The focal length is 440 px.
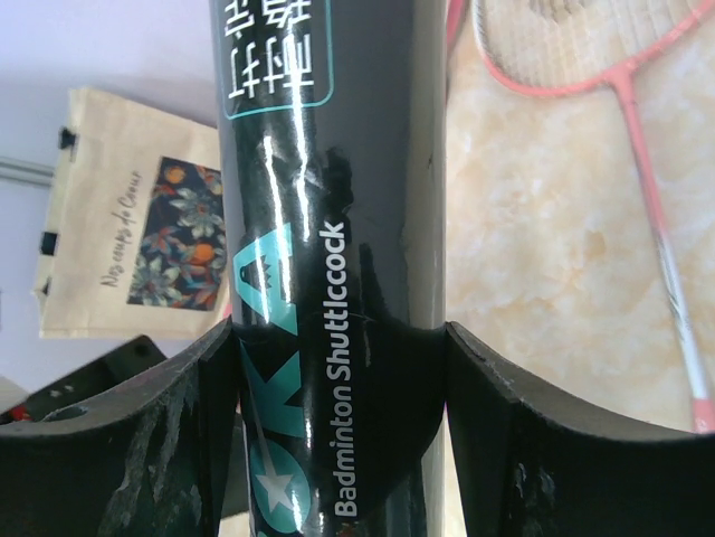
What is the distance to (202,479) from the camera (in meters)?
0.097

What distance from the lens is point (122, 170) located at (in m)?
0.579

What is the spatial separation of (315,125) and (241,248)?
36 mm

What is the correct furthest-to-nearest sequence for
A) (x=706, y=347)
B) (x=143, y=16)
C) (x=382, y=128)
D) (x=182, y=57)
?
(x=182, y=57) > (x=143, y=16) > (x=706, y=347) > (x=382, y=128)

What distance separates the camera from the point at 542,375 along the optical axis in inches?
12.39

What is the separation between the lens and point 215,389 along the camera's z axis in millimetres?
105

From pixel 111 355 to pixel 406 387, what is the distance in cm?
16.4

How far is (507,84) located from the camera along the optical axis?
0.359 metres

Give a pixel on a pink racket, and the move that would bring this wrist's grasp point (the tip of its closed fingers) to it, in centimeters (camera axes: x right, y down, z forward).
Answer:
(646,179), offset (18.7, -7.9, 12.5)

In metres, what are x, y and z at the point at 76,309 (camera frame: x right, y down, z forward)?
(-0.399, 0.053, 0.616)

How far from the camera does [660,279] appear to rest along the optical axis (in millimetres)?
265

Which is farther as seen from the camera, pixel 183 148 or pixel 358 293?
pixel 183 148

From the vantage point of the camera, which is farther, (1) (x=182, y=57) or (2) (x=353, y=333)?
(1) (x=182, y=57)

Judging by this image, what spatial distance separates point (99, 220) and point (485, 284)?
51.2 centimetres

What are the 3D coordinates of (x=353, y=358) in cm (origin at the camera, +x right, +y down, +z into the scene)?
(-0.1, 2.1, 10.6)

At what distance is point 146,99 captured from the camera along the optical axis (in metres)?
0.659

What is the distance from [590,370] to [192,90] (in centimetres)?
65.0

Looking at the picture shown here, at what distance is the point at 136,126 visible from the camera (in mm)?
571
